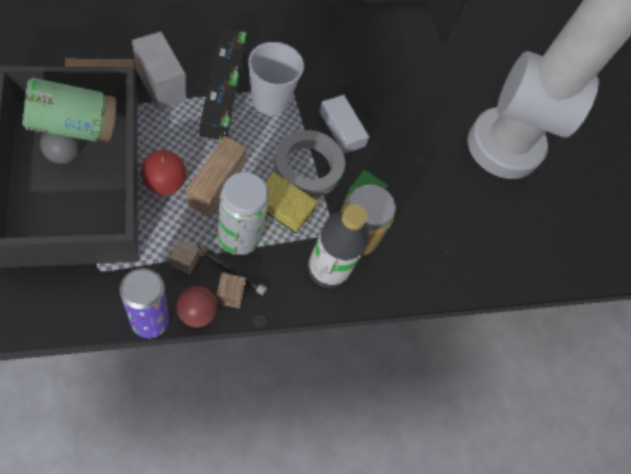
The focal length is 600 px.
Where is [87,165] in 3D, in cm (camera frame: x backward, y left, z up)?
(-91.7, 35.8, 11.1)

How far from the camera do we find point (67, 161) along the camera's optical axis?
89.0cm

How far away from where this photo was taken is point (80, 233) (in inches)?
34.11

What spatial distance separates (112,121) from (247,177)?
227 mm

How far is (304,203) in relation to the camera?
92.6 cm

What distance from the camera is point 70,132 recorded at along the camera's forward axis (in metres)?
0.841

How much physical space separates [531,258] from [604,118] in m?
0.353

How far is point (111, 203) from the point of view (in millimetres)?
896

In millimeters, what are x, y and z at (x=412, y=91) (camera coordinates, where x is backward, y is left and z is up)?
(-1101, -174, 262)

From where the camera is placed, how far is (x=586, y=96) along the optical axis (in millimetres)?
905

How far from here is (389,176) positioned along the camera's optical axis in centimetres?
101.1

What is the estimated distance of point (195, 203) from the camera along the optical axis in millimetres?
900

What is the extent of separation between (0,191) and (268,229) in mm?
395

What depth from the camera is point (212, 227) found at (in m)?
0.912

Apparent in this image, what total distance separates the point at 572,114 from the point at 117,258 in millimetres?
700

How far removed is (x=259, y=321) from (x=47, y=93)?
43.5 cm

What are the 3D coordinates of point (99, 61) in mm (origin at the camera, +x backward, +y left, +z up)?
(-984, 361, 293)
